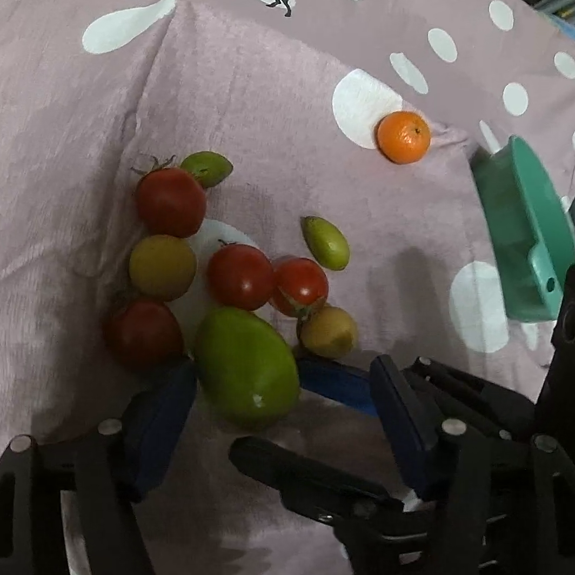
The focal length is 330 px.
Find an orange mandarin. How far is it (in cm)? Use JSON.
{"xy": [403, 136], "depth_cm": 22.7}
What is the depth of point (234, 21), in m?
0.170
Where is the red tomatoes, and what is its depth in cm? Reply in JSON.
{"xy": [239, 276], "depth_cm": 13.3}
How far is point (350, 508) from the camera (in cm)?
8.1
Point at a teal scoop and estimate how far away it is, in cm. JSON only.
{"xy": [525, 227], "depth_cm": 21.5}
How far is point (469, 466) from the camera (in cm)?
6.0
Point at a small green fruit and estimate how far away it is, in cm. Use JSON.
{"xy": [325, 243], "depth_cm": 17.4}
